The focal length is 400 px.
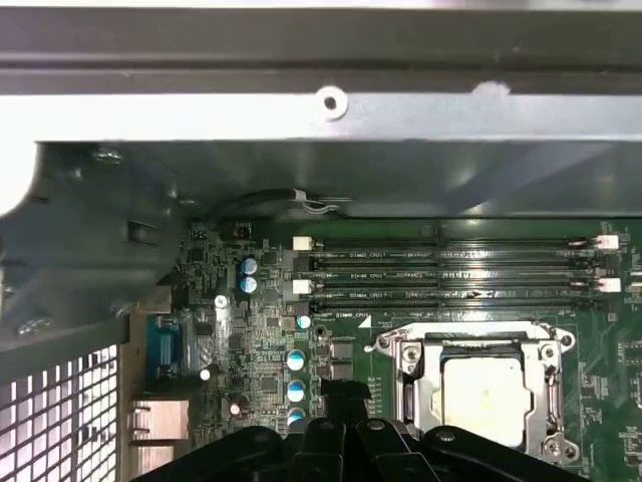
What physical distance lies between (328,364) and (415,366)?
44 mm

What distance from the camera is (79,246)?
0.091 metres

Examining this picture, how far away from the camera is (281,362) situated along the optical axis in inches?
7.97

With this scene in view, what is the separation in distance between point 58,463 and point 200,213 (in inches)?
3.87

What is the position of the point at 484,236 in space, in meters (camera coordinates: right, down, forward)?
(0.086, -0.005, 0.206)

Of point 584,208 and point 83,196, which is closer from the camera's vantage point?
point 83,196

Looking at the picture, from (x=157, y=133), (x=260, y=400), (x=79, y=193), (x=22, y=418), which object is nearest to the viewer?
(x=157, y=133)

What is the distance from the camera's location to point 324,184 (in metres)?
0.144

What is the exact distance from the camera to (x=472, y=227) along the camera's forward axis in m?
0.207

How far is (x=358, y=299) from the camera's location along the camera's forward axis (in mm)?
204

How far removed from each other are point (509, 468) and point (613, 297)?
16.1 centimetres

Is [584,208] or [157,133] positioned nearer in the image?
[157,133]

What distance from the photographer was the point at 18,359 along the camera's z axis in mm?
108

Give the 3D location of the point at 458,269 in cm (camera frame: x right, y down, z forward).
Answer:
(7.2, 1.2, 20.5)

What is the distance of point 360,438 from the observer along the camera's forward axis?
106 millimetres

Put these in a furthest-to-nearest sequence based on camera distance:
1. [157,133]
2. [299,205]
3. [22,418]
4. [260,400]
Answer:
1. [260,400]
2. [299,205]
3. [22,418]
4. [157,133]

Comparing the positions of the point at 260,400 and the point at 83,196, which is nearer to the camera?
the point at 83,196

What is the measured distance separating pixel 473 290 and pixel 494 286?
0.011m

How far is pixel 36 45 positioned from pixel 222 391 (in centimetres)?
18.0

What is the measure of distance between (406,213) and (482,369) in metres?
0.086

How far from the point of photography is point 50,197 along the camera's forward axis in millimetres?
77

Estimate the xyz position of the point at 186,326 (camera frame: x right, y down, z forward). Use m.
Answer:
(-0.068, 0.041, 0.203)

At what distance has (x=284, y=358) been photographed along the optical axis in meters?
0.202
